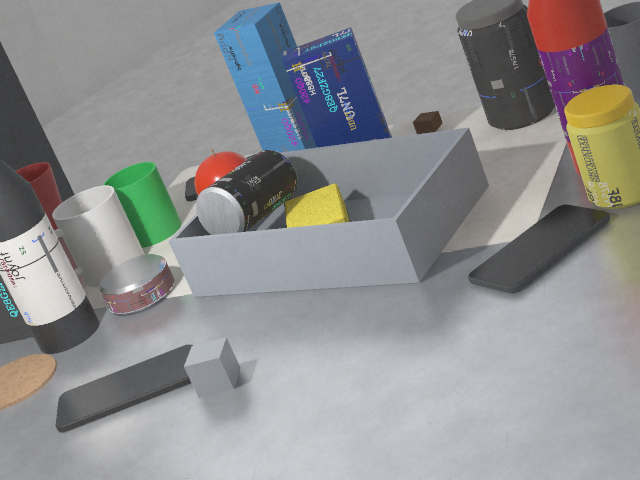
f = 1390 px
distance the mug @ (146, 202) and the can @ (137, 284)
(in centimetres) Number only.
19
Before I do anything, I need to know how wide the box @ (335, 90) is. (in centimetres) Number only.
9
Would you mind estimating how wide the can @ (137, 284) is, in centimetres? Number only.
8
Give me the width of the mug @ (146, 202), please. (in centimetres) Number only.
6
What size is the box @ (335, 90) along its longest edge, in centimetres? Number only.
13
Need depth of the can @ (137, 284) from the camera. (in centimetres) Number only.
160
